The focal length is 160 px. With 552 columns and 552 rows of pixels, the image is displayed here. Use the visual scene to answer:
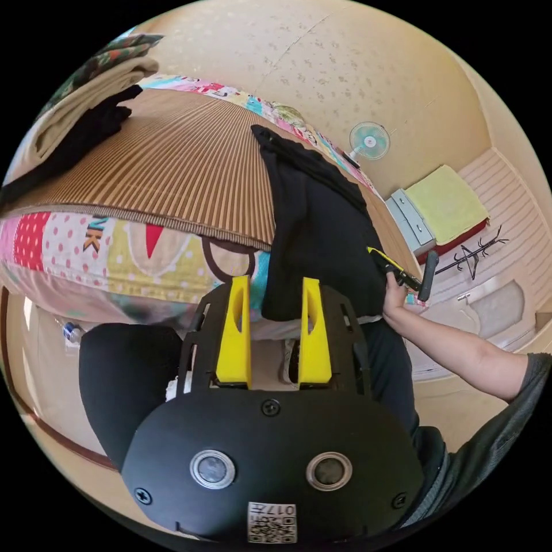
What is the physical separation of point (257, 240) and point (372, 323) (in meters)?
0.417

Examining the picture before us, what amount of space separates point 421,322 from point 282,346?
0.702m

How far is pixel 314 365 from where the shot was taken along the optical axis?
0.217 ft

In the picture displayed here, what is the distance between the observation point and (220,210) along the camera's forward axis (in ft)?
0.649

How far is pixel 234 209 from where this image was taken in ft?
0.692

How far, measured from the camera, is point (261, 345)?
2.664ft

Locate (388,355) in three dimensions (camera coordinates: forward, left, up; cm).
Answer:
(36.6, -30.5, -20.4)

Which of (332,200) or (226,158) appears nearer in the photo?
(226,158)

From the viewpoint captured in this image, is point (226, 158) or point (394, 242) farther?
point (394, 242)

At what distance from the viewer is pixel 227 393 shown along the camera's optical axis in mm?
49

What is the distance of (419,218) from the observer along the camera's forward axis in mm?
1495

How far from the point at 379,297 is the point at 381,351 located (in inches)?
6.23

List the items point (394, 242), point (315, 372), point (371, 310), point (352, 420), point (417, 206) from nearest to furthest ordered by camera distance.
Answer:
point (352, 420)
point (315, 372)
point (371, 310)
point (394, 242)
point (417, 206)

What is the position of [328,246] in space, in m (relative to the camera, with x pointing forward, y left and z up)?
(0.307, -0.096, 0.069)

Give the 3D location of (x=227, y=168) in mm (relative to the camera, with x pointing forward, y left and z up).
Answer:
(242, 92, 204)

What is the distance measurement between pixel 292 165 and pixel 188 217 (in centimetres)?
35.2

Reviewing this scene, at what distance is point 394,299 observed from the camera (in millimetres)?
366

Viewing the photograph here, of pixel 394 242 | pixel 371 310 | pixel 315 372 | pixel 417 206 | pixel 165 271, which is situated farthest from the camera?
pixel 417 206

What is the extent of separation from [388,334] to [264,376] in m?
0.623

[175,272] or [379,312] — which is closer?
[175,272]

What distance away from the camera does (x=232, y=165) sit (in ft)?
0.825

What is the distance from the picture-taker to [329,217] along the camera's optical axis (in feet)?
1.188

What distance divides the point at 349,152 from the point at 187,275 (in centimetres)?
199.6
